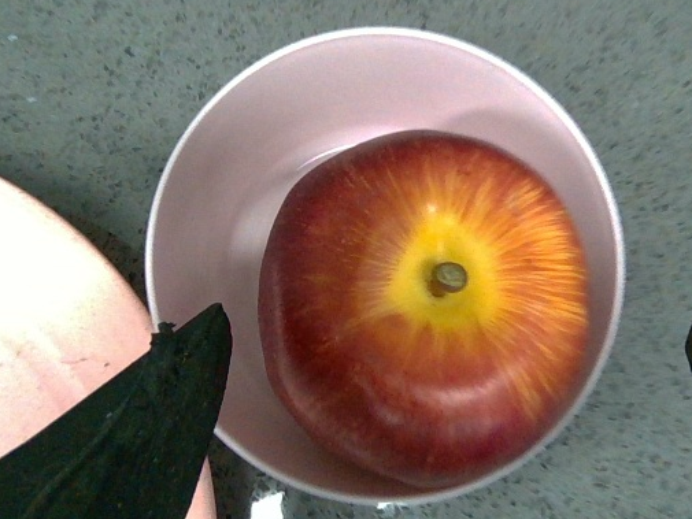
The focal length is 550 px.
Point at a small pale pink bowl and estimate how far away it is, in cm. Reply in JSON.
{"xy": [239, 163], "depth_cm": 14.7}
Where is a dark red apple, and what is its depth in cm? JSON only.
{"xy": [425, 301], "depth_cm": 10.3}
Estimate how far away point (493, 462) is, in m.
0.103
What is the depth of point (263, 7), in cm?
19.2
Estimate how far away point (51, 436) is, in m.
0.067
